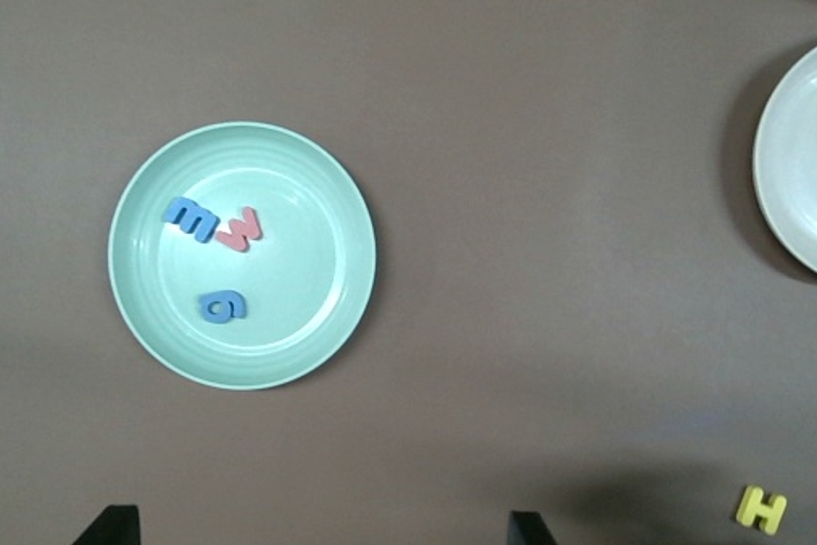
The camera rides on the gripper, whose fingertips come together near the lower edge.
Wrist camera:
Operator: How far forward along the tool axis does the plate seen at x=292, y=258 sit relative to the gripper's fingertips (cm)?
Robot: around 33 centimetres
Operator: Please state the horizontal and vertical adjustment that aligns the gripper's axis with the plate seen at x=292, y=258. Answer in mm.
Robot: left: 46 millimetres / up: 70 millimetres
